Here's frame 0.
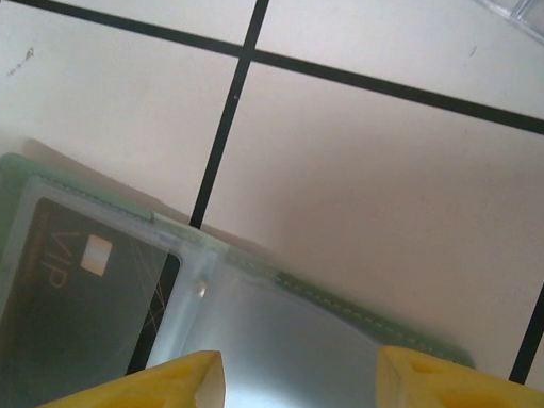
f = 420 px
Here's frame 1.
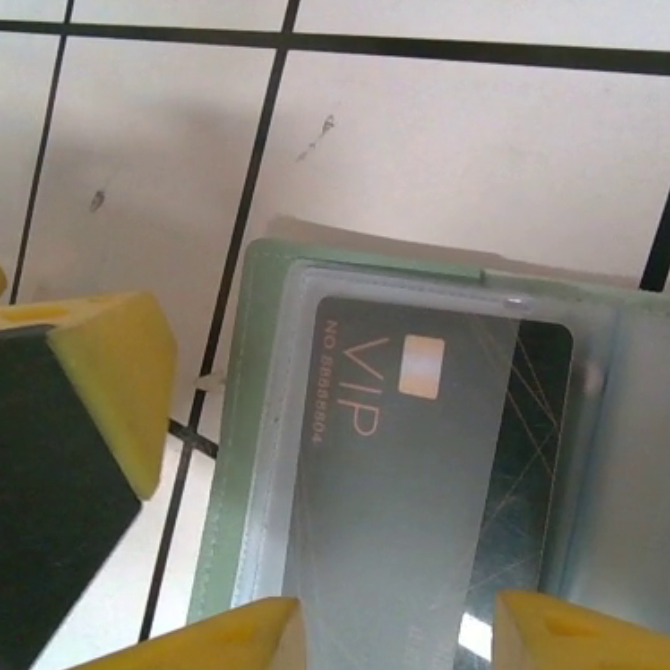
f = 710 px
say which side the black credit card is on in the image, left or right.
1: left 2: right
2
